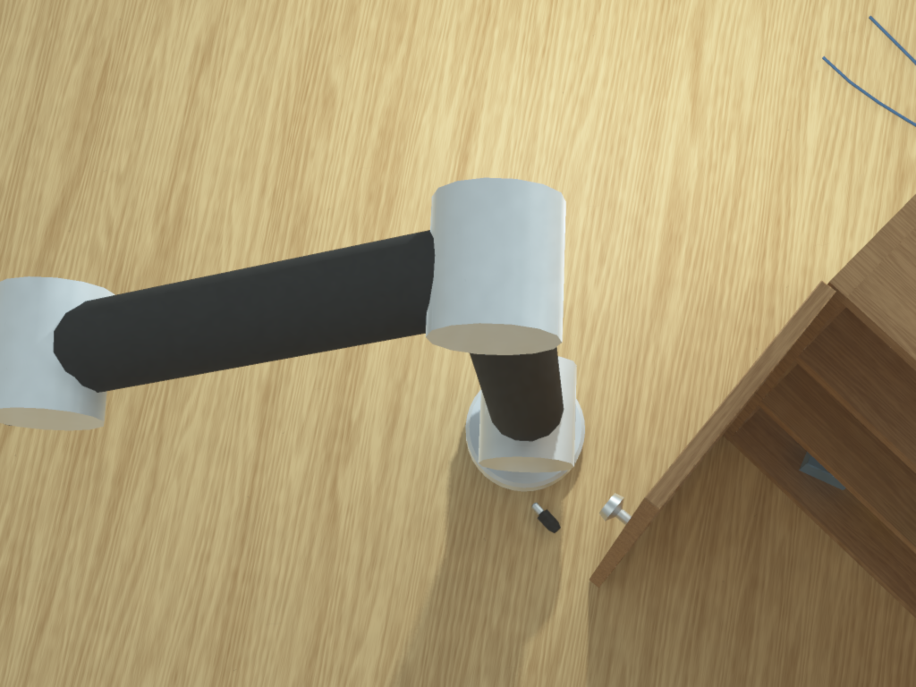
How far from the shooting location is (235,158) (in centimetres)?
200.9

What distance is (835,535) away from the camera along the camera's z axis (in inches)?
74.27

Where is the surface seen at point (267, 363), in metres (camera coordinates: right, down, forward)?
(-0.214, 0.023, 1.953)

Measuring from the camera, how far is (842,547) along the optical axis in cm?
189.9

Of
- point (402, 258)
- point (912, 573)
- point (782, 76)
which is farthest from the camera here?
point (782, 76)

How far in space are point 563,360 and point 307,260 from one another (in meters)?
0.532

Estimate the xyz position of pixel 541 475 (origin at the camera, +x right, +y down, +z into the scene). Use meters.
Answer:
(0.091, 0.143, 1.886)

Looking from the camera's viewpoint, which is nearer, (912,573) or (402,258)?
(402,258)

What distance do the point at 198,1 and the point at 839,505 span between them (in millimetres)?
942

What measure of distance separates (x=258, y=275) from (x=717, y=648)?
794 mm

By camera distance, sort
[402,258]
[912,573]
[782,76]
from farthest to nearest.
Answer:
[782,76] > [912,573] > [402,258]

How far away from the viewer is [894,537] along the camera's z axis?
1.886 m

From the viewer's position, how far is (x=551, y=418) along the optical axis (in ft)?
5.610

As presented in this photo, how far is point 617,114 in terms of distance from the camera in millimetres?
2019

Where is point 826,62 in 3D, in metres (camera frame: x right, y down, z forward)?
(0.431, -0.329, 2.029)

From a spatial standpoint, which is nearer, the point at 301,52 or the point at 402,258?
the point at 402,258

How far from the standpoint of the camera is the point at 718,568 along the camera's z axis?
189.7 centimetres

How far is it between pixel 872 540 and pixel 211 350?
86.4 cm

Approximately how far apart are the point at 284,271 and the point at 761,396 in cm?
58.1

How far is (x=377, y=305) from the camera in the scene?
128.3cm

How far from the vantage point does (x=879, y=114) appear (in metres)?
2.017

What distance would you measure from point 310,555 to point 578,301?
413 mm

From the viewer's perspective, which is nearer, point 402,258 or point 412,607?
point 402,258
